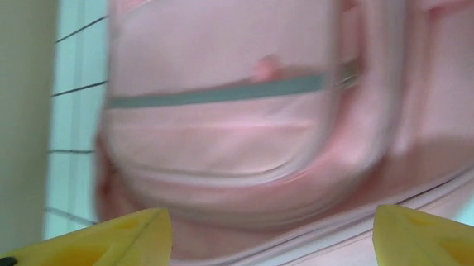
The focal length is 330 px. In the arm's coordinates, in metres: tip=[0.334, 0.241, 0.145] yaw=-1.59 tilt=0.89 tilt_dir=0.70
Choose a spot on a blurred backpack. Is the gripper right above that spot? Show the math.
Blurred backpack: at (223, 49)
Spot straight below the gripper: (390, 190)
Offset right in the picture ≈ -0.110 m
Offset up in the picture ≈ 0.097 m
Picture right, in the arm's axes = (cos(yaw), sin(yaw)) = (cos(-1.59), sin(-1.59)) = (-0.019, -1.000)
Picture up, in the arm's axes = (-sin(yaw), cos(yaw)) = (1.000, -0.019)
Move = offset right × picture right + offset up × picture up = -0.110 × (-0.019, -1.000) + 0.097 × (1.000, -0.019) = (0.099, 0.108) m
New position = tip + move = (0.334, 0.241) + (0.099, 0.108) = (0.433, 0.349) m
Length of the move = √(0.099² + 0.108²) = 0.147 m
Lined up (within 0.02 m)? 0.147 ≥ 0.02, so no
